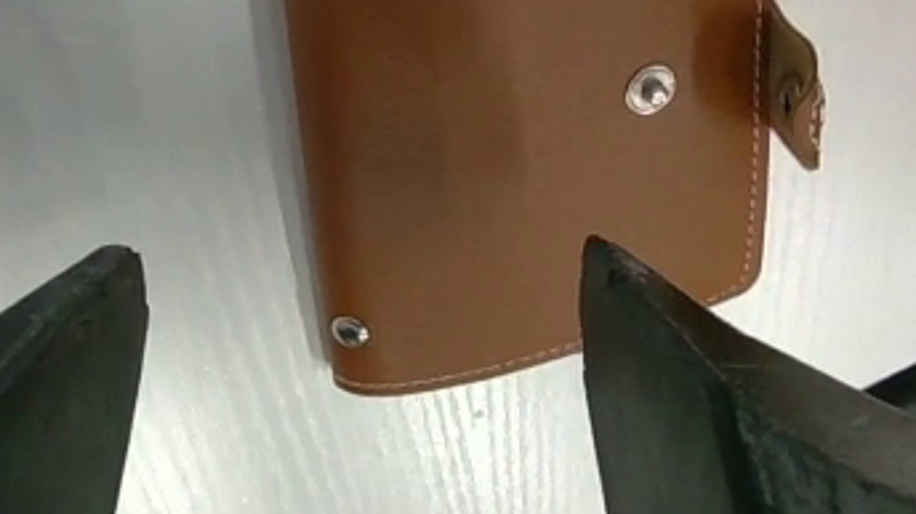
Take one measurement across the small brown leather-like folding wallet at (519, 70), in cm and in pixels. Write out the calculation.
Actual span ≈ 7.9 cm
Edges: (297, 99), (770, 38)
Span in the image = √((770 - 297)² + (99 - 38)²) = 477 px
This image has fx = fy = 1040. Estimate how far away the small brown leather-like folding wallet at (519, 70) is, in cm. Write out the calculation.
Distance from the camera = focal length × actual span / span in the image = 1040 × 7.9 / 477 = 17.2 cm
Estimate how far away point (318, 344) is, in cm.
19.3
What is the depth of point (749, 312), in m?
0.240
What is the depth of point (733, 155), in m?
0.181
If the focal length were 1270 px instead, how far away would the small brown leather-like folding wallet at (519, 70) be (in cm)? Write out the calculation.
Distance from the camera = focal length × actual span / span in the image = 1270 × 7.9 / 477 = 21.0 cm
